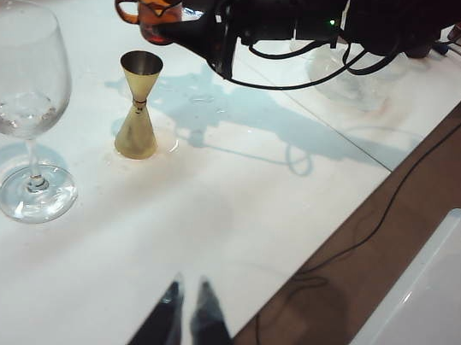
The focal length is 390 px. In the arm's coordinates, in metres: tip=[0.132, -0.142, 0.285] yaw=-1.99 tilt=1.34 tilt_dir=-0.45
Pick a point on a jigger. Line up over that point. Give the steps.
Jigger: at (139, 110)
Going straight down, the gripper lands: below the picture
Error right in the picture: about -0.064 m
Error up in the picture: about 0.302 m
Picture right, in the arm's axes = (cos(yaw), sin(yaw)) = (cos(-1.99), sin(-1.99)) = (-0.407, -0.913)
Picture up, in the arm's axes = (-sin(yaw), cos(yaw)) = (0.913, -0.407)
Move = error right * picture right + error up * picture up = -0.064 * (-0.407, -0.913) + 0.302 * (0.913, -0.407) = (0.302, -0.064) m
Target = tip + move = (0.132, -0.142) + (0.302, -0.064) = (0.434, -0.206) m
Distance to move = sqrt(0.302^2 + (-0.064)^2) = 0.309 m
Already lined up (within 0.02 m)? 0.309 >= 0.02, so no
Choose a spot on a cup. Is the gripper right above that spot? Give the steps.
Cup: at (153, 4)
Going straight down, the gripper lands: below the picture
Error right in the picture: about -0.062 m
Error up in the picture: about 0.368 m
Picture right, in the arm's axes = (cos(yaw), sin(yaw)) = (cos(-1.99), sin(-1.99)) = (-0.407, -0.913)
Picture up, in the arm's axes = (-sin(yaw), cos(yaw)) = (0.913, -0.407)
Move = error right * picture right + error up * picture up = -0.062 * (-0.407, -0.913) + 0.368 * (0.913, -0.407) = (0.361, -0.093) m
Target = tip + move = (0.132, -0.142) + (0.361, -0.093) = (0.493, -0.235) m
Distance to move = sqrt(0.361^2 + (-0.093)^2) = 0.373 m
Lined up (within 0.02 m)? 0.373 >= 0.02, so no
